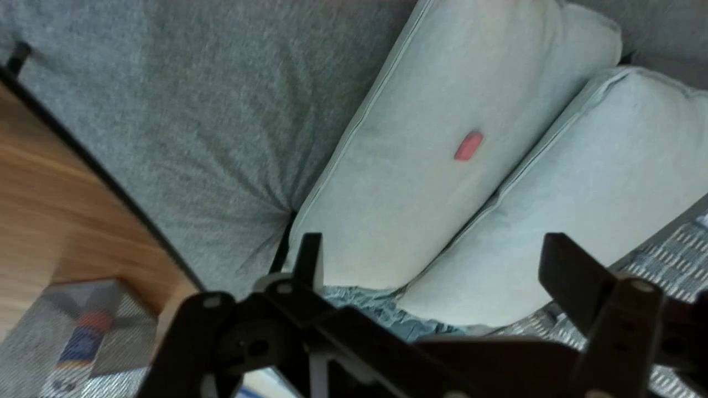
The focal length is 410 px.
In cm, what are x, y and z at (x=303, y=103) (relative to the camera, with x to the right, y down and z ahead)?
(-10.3, -19.1, 78.5)

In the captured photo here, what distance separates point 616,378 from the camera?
0.072m

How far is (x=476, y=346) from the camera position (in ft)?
0.304

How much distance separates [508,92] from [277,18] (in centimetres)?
38.5

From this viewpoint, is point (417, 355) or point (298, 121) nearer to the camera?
point (417, 355)

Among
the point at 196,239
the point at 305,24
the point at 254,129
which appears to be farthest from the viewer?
the point at 196,239

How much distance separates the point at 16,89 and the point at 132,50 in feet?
1.763

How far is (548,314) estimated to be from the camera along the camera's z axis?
3.297 feet

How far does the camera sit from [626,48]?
2.394 feet

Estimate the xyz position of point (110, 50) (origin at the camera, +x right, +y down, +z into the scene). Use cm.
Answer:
(-41.0, -25.1, 67.5)

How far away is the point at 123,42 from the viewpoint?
2.192 feet

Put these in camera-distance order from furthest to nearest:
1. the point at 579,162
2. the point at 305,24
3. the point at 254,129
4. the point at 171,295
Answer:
the point at 254,129
the point at 305,24
the point at 579,162
the point at 171,295

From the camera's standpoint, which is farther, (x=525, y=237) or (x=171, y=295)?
(x=525, y=237)

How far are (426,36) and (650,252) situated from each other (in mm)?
729

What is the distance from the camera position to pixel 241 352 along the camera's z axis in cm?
11.1

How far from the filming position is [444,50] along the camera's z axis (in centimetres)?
56.0

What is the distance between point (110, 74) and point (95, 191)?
554mm

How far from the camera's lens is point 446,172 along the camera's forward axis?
68.8 cm

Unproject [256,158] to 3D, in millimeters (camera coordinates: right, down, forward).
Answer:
(-212, -90, 854)

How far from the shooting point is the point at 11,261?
0.312 metres

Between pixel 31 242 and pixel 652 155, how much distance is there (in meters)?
0.762

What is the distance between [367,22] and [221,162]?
409mm

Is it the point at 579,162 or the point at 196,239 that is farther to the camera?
the point at 196,239
